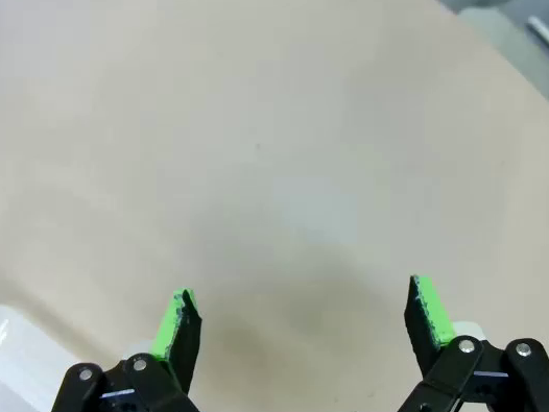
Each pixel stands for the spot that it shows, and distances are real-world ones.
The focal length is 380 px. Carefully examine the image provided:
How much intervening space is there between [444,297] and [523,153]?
145mm

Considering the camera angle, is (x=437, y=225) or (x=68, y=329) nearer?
(x=68, y=329)

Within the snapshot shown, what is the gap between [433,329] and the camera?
0.104 meters

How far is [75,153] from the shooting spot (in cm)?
23.9

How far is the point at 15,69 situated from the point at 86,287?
18.3 cm

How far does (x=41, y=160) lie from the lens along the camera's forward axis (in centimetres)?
23.6

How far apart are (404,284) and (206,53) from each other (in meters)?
0.217

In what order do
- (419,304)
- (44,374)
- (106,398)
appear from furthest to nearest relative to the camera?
(44,374) → (419,304) → (106,398)

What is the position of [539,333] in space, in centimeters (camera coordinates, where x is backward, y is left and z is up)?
(-26.0, -23.0, -11.3)

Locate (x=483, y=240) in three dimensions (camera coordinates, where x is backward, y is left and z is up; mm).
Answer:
(-262, -162, -27)

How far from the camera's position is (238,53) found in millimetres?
258

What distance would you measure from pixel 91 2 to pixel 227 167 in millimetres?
183

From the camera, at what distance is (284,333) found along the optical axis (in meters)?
0.241

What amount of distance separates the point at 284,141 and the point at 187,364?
0.568 ft

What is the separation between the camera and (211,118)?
25.1cm

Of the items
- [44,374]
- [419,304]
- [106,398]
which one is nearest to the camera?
[106,398]

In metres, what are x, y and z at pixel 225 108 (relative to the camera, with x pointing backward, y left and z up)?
(-0.252, 0.034, 0.066)

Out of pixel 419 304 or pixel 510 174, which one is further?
pixel 510 174

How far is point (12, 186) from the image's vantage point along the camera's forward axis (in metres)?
0.232

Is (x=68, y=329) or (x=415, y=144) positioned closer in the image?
(x=68, y=329)

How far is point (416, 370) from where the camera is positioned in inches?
9.74

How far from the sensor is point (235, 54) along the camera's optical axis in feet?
0.844

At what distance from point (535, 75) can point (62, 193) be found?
1.681m
